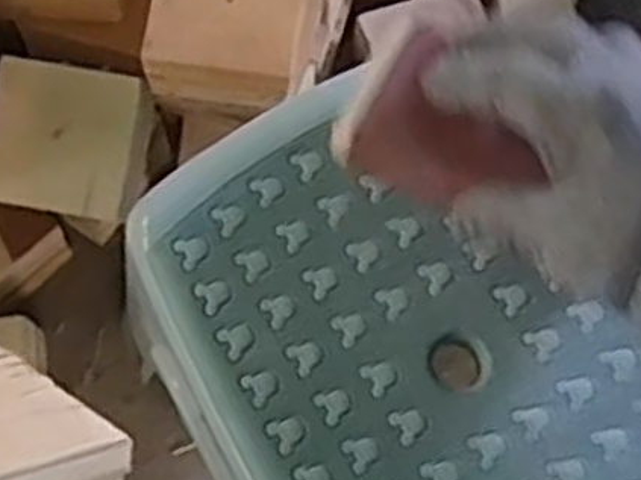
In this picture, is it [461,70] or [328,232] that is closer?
[461,70]

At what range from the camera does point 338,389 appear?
506 mm

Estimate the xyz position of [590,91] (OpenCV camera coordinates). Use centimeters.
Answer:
(10.1, -5.6, 41.2)

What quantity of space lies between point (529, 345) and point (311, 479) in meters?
0.118

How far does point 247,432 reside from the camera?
498 mm

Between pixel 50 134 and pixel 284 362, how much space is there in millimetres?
262

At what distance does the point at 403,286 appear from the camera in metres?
0.521

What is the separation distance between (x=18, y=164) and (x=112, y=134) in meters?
0.065

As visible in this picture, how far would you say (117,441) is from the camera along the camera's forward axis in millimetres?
184

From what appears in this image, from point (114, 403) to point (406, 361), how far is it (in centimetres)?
38.2

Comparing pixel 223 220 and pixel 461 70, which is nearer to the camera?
pixel 461 70

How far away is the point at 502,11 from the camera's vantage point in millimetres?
833

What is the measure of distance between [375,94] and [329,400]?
142mm

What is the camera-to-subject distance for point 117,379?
82.6 centimetres

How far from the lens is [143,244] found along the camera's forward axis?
1.732ft

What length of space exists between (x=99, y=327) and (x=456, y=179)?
431 millimetres

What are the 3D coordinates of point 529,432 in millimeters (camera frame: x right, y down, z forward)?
(94, 86, 505)

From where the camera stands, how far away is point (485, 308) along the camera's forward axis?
1.704ft

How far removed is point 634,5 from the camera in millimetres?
766

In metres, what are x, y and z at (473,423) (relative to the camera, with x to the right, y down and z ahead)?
(0.069, 0.083, 0.506)
